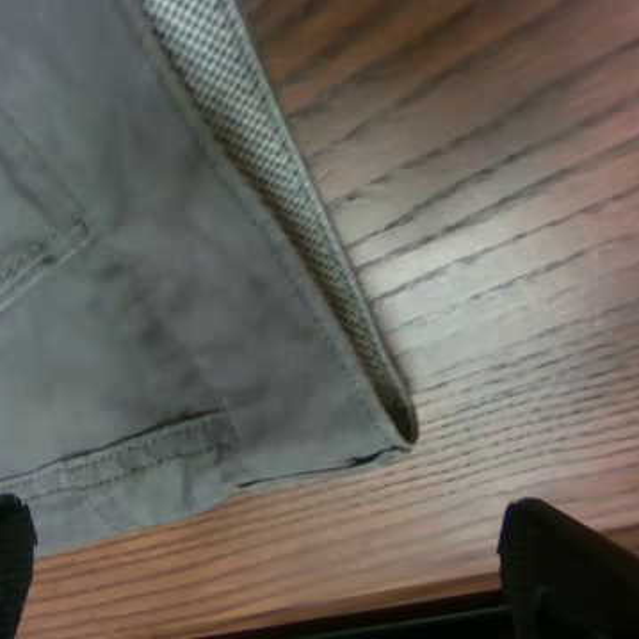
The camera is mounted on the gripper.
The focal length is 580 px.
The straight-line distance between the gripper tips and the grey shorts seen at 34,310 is 3.6 inches.
